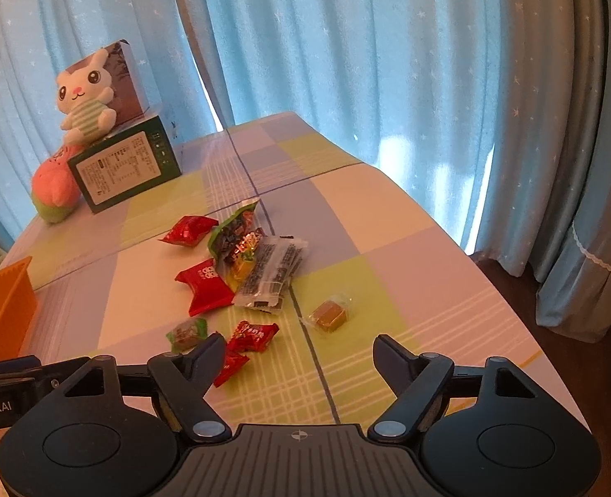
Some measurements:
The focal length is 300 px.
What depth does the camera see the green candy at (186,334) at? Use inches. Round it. Around 10 in
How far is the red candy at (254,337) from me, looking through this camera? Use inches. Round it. Around 9 in
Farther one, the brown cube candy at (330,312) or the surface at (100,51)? The surface at (100,51)
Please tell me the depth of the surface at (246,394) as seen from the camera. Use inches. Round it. Around 8 in
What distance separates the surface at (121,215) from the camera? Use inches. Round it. Around 19 in
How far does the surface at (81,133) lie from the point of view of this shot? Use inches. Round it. Around 17 in
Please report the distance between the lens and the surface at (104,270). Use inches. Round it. Around 14 in
